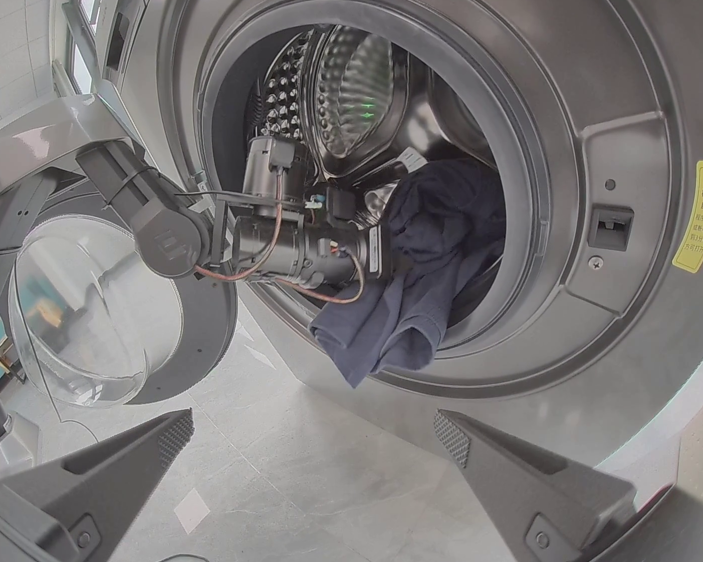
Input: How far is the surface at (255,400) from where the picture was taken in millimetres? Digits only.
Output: 645
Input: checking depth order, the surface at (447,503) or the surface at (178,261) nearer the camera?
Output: surface at (178,261)
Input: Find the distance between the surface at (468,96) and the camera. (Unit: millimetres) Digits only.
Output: 102
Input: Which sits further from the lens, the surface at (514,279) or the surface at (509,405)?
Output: surface at (509,405)
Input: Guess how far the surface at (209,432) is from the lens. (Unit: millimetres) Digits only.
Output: 585
